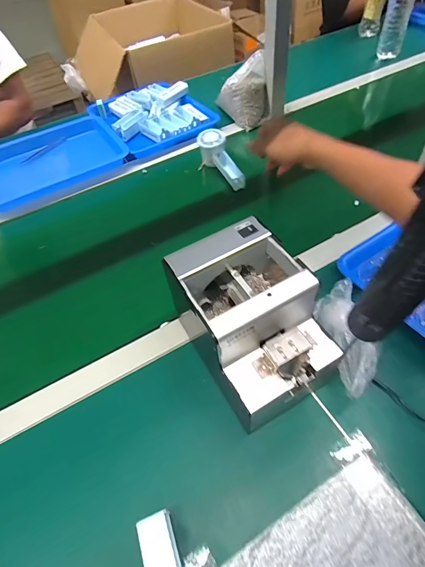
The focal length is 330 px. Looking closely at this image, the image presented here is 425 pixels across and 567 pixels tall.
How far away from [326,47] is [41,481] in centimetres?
152.0

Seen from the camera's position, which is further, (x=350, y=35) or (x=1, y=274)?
(x=350, y=35)

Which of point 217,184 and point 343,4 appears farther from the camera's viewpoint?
point 343,4

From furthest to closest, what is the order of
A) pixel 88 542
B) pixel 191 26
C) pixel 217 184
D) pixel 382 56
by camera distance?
pixel 191 26
pixel 382 56
pixel 217 184
pixel 88 542

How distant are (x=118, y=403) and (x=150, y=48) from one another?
0.997 m

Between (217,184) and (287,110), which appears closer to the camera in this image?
(217,184)

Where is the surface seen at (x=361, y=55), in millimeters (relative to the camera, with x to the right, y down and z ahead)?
(532, -812, 1195)

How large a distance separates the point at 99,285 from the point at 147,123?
559mm

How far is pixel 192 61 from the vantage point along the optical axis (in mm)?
1022

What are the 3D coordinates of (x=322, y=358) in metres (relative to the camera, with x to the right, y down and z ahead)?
(0.118, 0.080, 0.357)

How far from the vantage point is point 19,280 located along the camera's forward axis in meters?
1.070

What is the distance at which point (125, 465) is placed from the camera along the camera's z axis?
0.439 m

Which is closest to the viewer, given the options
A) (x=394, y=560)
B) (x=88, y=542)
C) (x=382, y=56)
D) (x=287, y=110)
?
(x=394, y=560)

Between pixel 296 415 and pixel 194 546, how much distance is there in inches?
6.95

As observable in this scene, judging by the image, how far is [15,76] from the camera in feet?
2.997

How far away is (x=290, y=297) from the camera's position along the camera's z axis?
33.3 cm

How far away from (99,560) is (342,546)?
0.267 meters

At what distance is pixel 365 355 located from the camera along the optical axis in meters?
0.375

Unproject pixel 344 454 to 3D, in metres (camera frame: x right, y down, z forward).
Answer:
(0.146, 0.189, 0.370)

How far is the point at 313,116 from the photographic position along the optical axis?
139.6 centimetres

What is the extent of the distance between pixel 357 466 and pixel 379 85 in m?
1.153

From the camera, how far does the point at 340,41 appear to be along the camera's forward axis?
120.2cm

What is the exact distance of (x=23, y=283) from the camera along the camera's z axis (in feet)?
3.544
